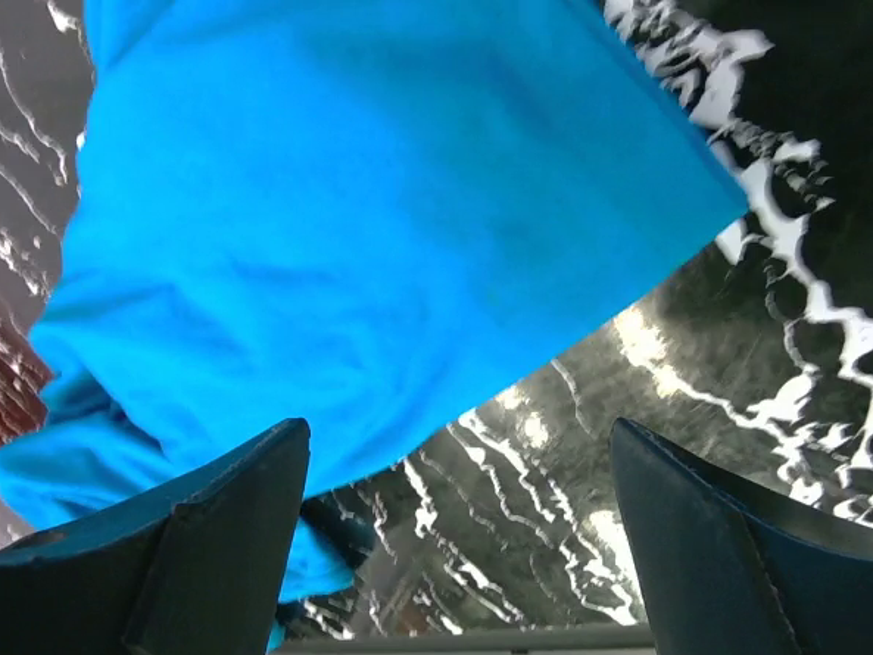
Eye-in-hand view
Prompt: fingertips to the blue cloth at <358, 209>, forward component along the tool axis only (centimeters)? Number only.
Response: 6.4

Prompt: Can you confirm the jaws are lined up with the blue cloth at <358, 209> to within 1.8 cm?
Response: nope

